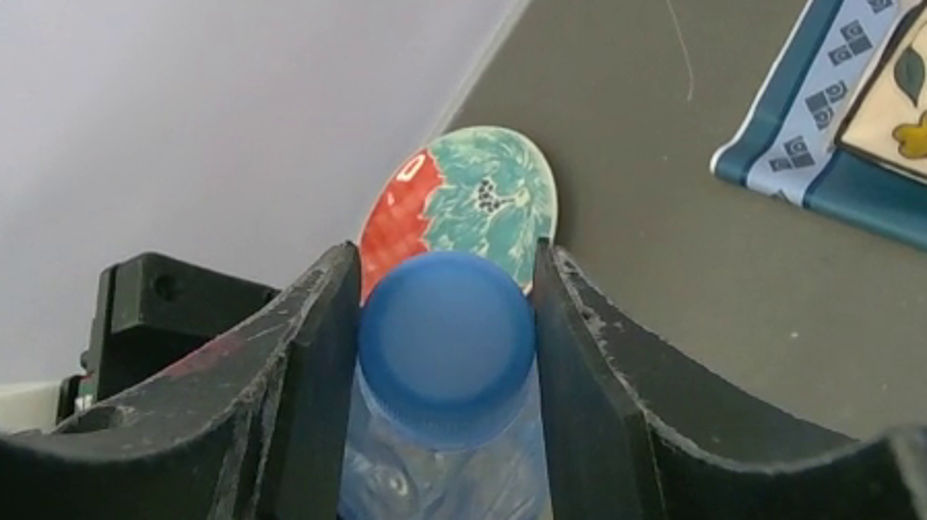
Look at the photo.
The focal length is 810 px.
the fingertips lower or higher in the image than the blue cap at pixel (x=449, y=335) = higher
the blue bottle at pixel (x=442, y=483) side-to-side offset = left by 2 mm
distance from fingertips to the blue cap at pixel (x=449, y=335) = 15 mm
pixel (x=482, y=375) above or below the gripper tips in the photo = below
